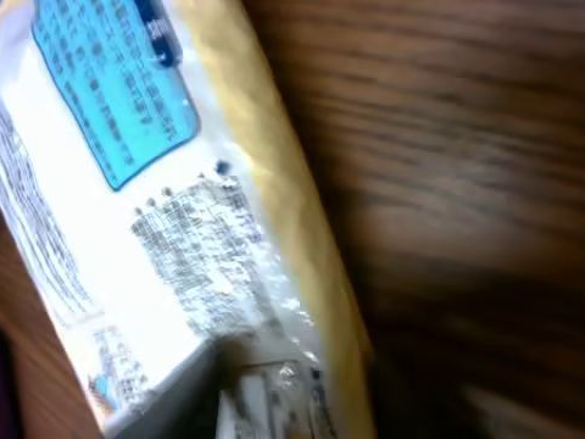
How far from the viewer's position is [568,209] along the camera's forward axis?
77 millimetres

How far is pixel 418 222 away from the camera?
0.092 metres

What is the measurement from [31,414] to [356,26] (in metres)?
0.246

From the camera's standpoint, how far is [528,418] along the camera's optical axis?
8.7 centimetres

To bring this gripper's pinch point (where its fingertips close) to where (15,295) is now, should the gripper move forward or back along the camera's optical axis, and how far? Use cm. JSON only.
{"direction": "forward", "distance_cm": 10.1}

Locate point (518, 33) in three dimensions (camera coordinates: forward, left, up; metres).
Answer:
(0.076, -0.044, 0.036)

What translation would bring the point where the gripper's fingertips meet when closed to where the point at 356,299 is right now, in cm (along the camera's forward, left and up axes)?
(0.8, -1.6, 1.4)

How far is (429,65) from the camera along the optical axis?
0.085 metres

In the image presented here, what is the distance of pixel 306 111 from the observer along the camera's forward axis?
0.101 m

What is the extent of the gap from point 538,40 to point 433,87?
0.020 meters

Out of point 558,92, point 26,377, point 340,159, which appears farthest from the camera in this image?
point 26,377

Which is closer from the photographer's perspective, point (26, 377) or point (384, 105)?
point (384, 105)

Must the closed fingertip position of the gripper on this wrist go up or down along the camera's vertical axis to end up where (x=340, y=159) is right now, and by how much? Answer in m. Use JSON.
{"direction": "up", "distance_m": 0.049}

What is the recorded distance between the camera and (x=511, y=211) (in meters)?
0.082

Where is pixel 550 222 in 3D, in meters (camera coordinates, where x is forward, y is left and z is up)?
(0.079, -0.052, -0.001)

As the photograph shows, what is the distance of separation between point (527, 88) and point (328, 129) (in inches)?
1.71

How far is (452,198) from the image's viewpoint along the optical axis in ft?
0.286

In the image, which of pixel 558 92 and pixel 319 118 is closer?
pixel 558 92

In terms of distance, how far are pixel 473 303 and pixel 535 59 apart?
0.171 feet

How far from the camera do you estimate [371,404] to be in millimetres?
87

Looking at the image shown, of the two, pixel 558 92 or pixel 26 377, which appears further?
pixel 26 377

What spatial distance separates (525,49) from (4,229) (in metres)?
0.220

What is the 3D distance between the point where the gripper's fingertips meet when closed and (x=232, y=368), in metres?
0.017

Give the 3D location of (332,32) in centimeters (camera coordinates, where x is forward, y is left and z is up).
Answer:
(9.4, -1.0, 4.5)

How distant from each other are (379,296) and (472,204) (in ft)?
0.105

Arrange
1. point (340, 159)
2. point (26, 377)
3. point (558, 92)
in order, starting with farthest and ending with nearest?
point (26, 377) → point (340, 159) → point (558, 92)

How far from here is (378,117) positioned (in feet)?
0.302
